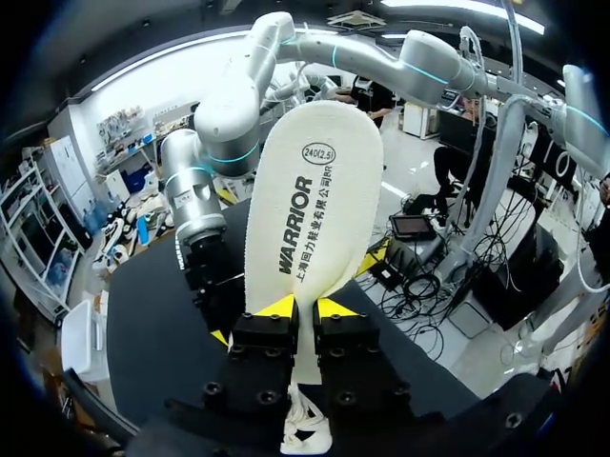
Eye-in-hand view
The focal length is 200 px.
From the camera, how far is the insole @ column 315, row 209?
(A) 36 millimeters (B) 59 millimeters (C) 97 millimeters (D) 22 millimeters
(C)

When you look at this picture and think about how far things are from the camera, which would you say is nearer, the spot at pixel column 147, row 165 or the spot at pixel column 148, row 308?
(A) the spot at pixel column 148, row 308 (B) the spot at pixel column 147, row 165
(A)

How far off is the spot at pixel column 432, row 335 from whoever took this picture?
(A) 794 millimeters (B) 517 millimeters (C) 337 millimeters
(A)

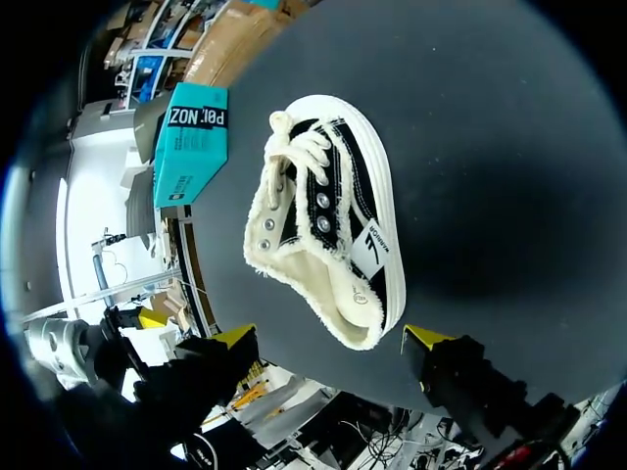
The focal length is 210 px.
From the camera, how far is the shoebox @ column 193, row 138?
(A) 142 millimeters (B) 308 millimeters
(B)

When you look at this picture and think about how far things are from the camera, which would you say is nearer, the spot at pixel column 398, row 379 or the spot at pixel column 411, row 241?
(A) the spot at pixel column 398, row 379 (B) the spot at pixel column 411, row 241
(B)

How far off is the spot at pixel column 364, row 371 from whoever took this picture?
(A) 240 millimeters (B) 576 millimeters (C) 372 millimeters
(A)

